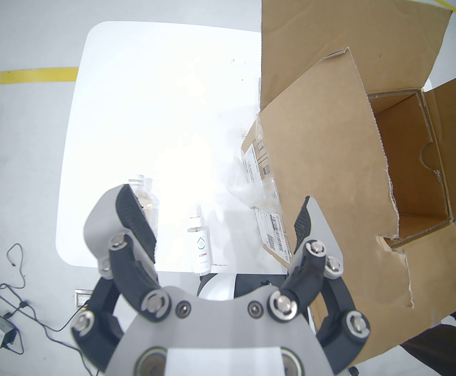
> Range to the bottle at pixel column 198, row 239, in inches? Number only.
13.3
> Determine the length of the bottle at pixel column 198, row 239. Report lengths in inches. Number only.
5.5
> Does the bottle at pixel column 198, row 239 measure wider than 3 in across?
Nope
